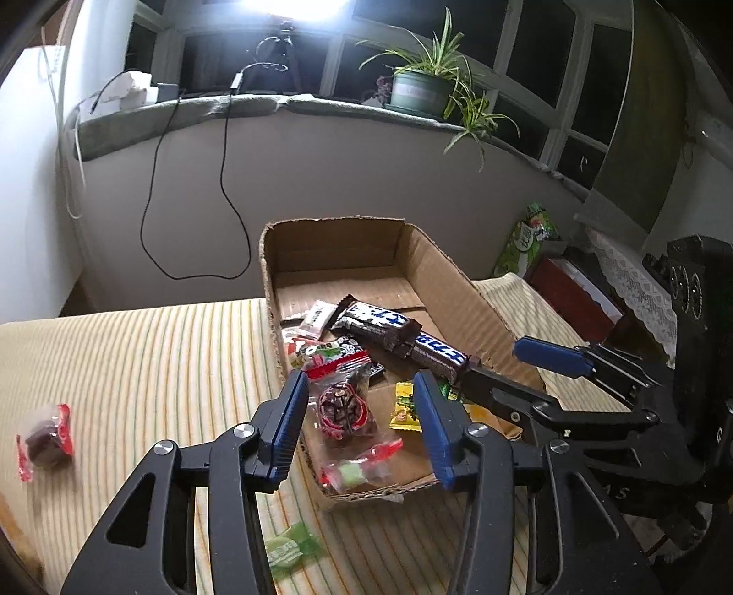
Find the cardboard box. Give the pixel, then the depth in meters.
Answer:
[451,279], 0.267 meters

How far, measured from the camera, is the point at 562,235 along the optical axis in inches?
34.95

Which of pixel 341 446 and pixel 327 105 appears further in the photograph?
pixel 327 105

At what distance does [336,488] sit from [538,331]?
12.48 inches

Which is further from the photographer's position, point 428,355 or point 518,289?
point 518,289

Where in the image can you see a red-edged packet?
[44,440]

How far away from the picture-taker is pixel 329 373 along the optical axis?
191 millimetres

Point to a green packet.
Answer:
(291, 549)

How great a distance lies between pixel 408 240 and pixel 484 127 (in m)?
0.297

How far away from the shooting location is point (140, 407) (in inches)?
6.16

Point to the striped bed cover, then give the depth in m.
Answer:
(138, 362), 0.183 m

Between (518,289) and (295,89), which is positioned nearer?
(518,289)

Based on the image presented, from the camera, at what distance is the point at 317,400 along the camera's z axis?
0.173 metres

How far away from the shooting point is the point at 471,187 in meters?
0.633

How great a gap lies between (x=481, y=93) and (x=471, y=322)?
1575 millimetres

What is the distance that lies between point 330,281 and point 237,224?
318 mm

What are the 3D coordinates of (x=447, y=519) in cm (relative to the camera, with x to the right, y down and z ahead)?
(5.9, 14.8, 14.5)

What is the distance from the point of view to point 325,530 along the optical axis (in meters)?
0.132

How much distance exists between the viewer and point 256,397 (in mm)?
194

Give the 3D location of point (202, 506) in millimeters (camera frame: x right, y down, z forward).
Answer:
(-101, 128, 122)

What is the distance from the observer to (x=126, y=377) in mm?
169

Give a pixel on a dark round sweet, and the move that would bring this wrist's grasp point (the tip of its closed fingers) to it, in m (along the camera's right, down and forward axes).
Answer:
(341, 408), offset (-0.012, 0.028, 0.032)
